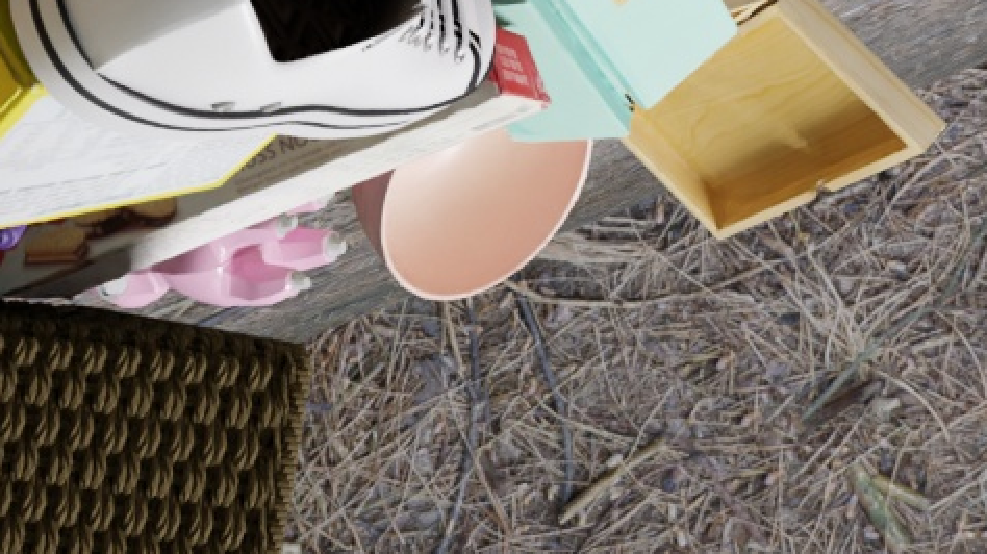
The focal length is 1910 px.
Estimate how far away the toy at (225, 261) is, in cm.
124.8
